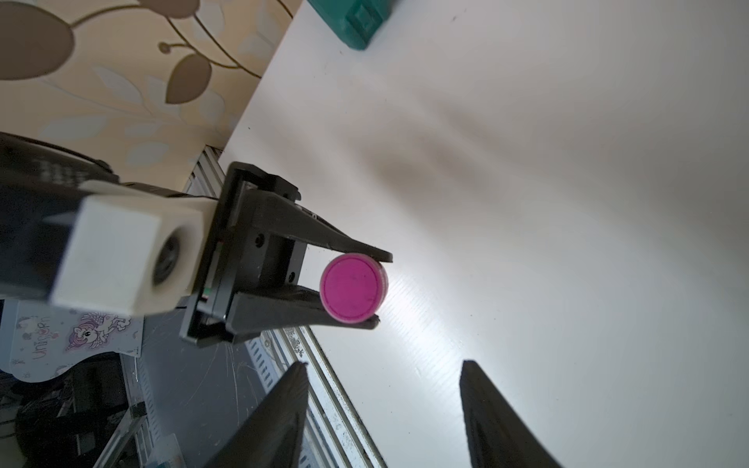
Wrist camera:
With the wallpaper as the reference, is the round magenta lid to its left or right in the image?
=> right
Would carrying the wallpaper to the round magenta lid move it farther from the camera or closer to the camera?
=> closer
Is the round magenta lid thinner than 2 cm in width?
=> nope
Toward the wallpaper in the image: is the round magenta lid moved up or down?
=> up
